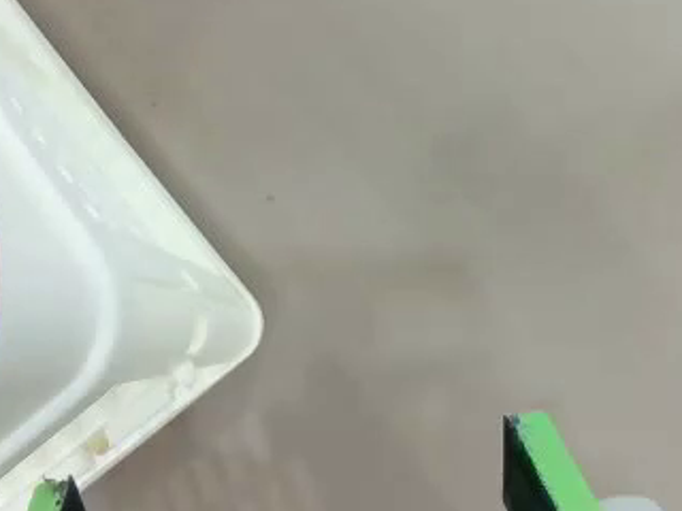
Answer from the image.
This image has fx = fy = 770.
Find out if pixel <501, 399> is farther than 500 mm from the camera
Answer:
No.
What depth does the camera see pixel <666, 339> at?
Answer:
258 mm.
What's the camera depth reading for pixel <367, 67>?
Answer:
274 mm.
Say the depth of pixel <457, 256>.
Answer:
266 mm.
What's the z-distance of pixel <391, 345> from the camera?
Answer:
264 mm.
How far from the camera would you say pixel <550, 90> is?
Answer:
271 mm.
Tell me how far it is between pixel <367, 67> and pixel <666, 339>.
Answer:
145 mm.
